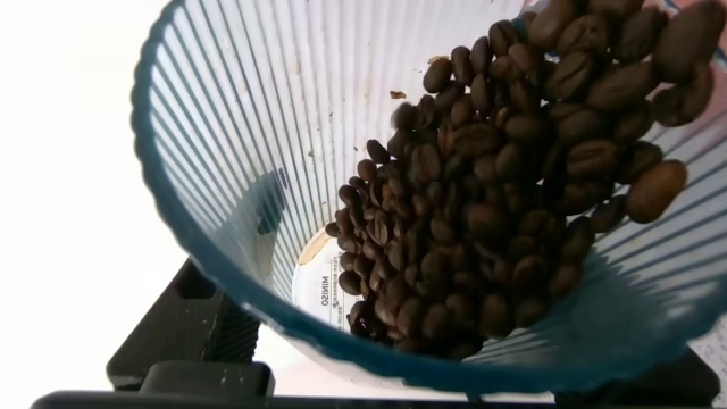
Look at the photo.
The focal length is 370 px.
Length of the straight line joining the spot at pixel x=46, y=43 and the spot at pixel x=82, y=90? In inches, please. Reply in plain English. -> ~2.2 inches
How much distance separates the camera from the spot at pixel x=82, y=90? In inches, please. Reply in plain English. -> Its depth is about 13.5 inches.
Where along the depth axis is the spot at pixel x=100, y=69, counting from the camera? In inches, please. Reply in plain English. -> I'd estimate 13.6 inches.
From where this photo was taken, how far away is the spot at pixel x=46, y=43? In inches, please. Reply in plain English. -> 13.5 inches or so.
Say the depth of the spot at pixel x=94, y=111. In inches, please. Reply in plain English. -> Somewhere near 13.5 inches.
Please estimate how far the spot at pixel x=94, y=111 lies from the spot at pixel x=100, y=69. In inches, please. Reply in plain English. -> Approximately 1.6 inches.
